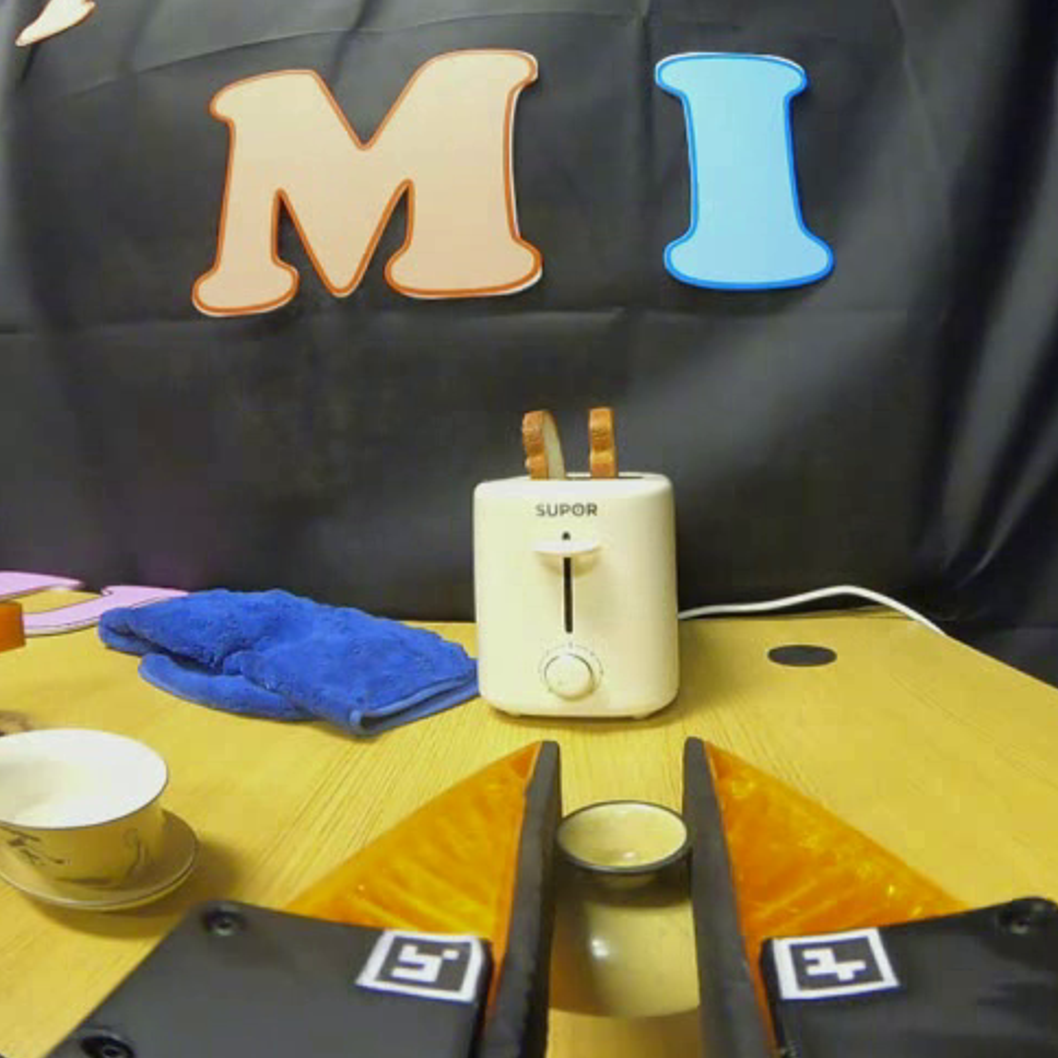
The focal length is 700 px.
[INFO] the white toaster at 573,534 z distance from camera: 42.4cm
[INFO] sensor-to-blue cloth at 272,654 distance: 45.3cm
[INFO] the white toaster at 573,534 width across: 13.1cm
